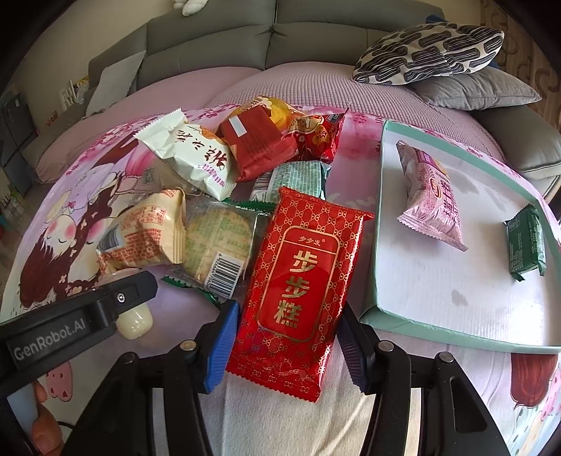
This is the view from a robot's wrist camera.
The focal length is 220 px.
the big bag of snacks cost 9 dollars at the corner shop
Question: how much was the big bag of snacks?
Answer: 9 dollars

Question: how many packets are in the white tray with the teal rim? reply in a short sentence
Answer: there are two packets in the tray.

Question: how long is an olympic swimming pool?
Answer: 50 metres

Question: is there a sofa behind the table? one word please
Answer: yes

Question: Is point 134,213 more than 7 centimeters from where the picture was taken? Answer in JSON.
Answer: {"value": true}

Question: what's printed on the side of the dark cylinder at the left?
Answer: the word realsense

